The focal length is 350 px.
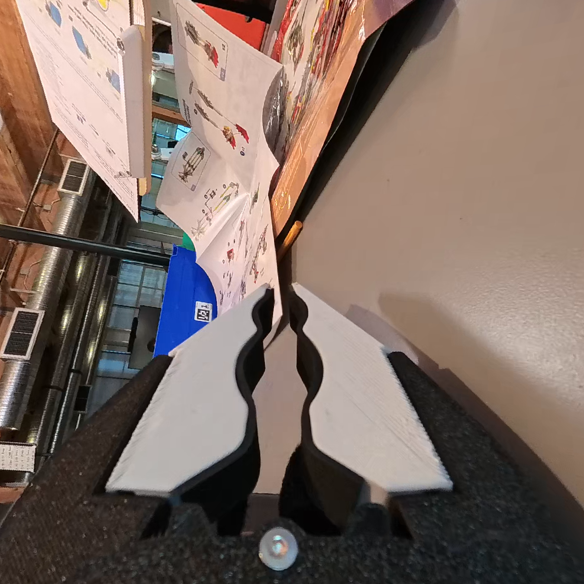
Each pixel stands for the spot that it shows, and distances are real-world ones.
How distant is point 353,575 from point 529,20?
134 millimetres

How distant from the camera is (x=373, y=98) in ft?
0.60

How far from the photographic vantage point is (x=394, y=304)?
0.431 ft

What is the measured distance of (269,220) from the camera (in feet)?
0.91

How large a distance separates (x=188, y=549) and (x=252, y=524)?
158mm

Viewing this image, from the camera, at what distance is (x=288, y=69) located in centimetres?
35.5

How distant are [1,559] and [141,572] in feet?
0.08

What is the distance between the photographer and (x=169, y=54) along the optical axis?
1935mm

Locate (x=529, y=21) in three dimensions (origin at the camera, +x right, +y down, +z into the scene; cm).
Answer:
(6.2, -6.9, 10.0)

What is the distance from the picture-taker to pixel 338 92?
0.594 feet

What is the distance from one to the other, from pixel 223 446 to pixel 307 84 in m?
0.30

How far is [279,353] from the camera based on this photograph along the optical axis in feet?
0.84

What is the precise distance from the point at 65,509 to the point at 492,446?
3.17 inches

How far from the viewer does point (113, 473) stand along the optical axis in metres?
0.06

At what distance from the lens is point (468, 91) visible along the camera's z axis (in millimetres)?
118

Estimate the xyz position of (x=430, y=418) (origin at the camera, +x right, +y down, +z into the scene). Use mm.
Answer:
(30, 28, 75)

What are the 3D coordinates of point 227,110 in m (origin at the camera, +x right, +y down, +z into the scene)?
(-0.079, -0.216, 0.449)
